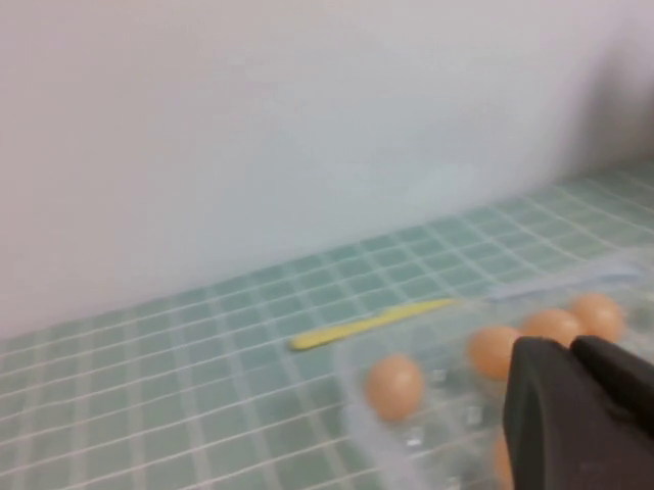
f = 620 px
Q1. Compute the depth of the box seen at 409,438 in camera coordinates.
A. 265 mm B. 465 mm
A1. B

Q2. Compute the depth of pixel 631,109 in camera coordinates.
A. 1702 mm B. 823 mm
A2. B

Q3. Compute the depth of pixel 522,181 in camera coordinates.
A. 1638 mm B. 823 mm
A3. B

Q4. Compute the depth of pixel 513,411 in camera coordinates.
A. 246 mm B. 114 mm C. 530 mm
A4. B

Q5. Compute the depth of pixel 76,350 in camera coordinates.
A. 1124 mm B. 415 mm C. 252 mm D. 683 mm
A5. D

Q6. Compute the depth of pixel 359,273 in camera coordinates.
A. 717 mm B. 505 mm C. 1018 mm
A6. A

